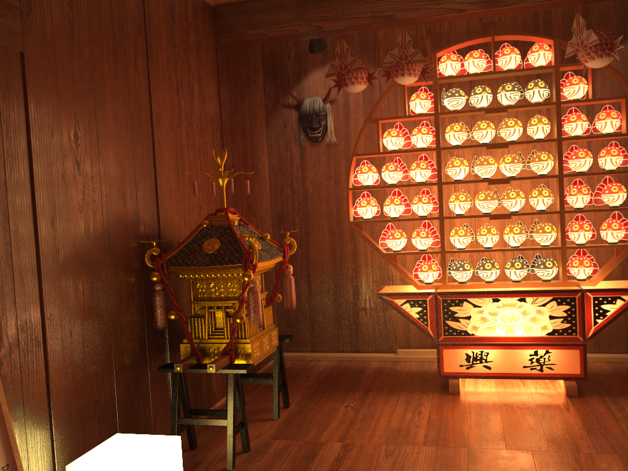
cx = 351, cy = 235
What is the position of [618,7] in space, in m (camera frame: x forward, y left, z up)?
(3.75, -1.85, 1.58)

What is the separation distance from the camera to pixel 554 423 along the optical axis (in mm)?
2802

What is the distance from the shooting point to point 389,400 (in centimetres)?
327

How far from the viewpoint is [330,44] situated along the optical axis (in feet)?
13.8

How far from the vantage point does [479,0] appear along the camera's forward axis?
125 inches

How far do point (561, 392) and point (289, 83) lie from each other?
2960 mm

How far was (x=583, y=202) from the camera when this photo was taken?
10.8 ft

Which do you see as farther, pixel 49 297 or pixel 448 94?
pixel 448 94

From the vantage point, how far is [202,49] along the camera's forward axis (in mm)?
3350

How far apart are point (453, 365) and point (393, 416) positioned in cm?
58

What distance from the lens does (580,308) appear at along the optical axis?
10.5 feet

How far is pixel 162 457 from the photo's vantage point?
1966 millimetres

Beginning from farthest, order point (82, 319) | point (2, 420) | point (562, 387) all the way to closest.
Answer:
point (562, 387) > point (82, 319) > point (2, 420)

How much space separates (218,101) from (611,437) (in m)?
2.95

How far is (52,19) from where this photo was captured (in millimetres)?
2136

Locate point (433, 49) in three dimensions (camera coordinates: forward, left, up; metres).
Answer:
(4.04, -0.61, 1.38)

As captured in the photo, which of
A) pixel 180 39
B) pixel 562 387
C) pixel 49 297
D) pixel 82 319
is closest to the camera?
pixel 49 297

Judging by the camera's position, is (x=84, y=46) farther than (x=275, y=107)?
No

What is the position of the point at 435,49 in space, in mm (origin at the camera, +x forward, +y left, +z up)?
(4033, -623, 1385)

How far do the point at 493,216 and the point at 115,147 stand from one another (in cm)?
220

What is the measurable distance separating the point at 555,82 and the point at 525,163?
1.67 ft

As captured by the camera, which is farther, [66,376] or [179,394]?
[179,394]

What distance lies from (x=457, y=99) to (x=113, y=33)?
78.1 inches
